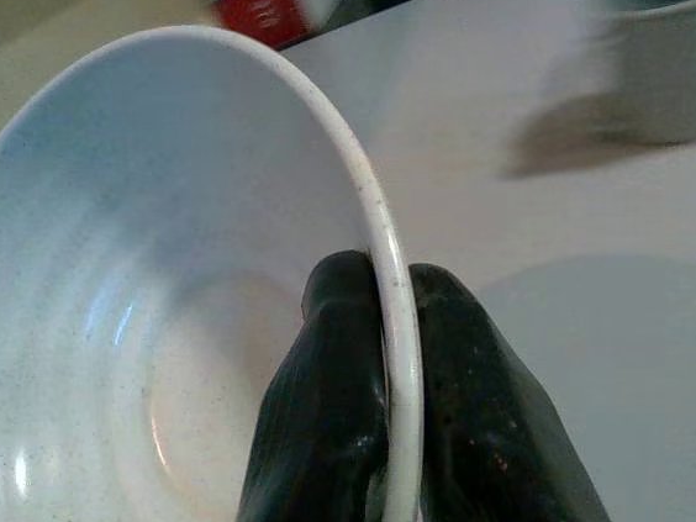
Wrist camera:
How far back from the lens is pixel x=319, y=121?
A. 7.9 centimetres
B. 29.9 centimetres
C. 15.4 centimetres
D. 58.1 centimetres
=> A
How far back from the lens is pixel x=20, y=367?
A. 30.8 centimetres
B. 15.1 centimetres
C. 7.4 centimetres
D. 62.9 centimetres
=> B
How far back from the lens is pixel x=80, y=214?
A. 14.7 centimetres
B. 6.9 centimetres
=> A
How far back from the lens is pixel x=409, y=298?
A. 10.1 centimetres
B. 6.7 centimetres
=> B
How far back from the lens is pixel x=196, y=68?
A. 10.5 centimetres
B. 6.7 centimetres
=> A
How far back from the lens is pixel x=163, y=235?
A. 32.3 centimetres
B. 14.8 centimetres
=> B
